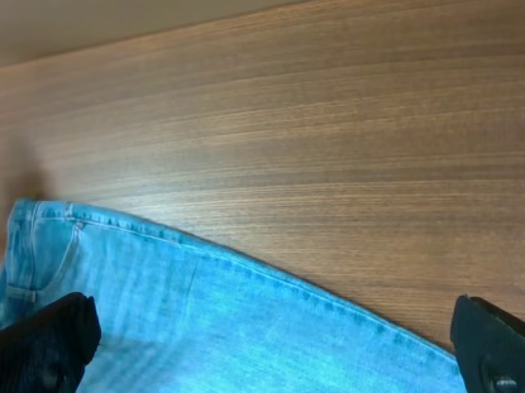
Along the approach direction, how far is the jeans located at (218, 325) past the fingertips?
23.4 cm

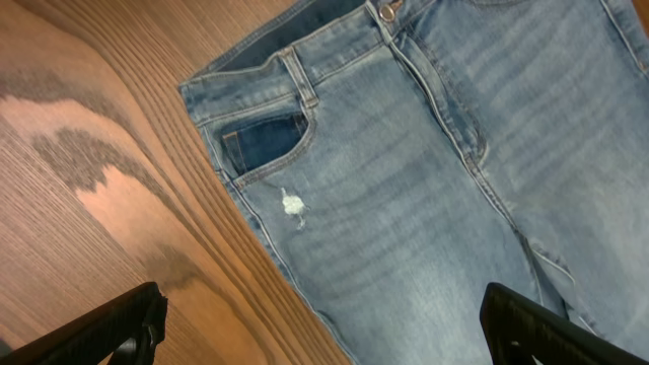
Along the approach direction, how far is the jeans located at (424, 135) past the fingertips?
23.9 cm

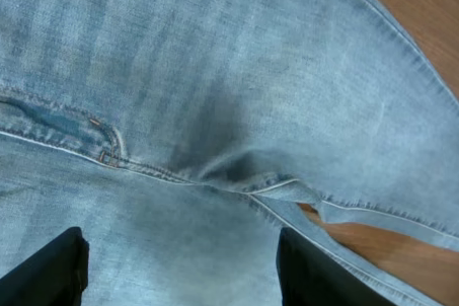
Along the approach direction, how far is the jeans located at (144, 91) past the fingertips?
16.4 cm

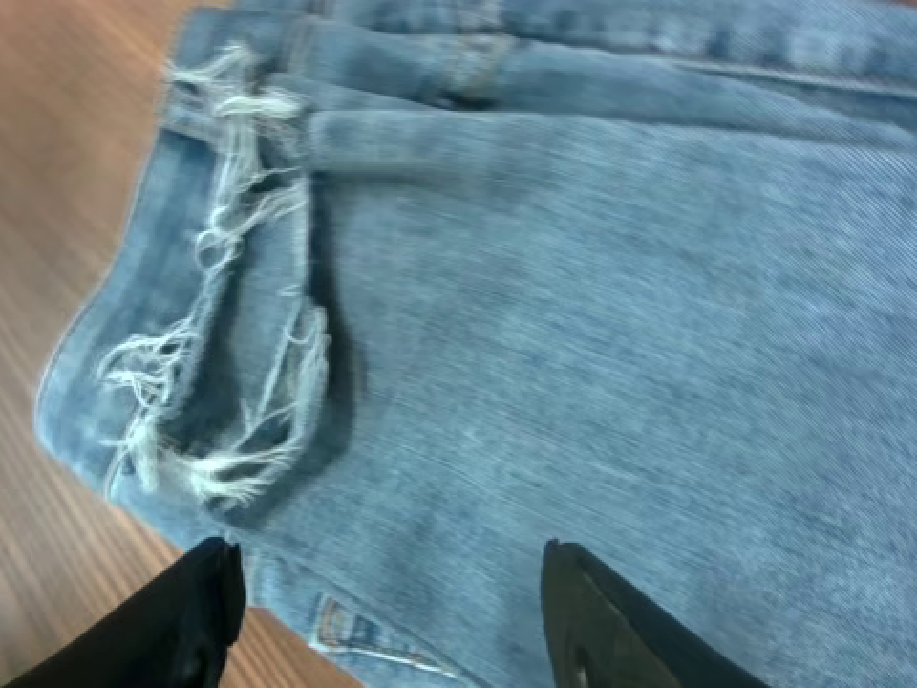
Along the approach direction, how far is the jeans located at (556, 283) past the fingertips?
9.7 cm

